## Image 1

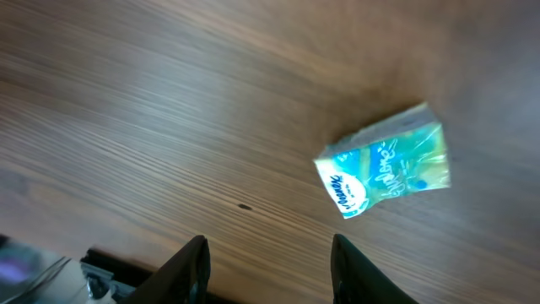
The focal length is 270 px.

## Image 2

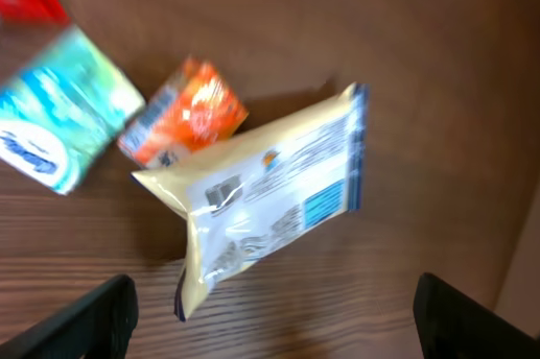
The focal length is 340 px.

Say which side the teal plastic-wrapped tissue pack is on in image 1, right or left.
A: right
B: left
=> A
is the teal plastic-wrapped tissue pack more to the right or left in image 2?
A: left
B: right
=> A
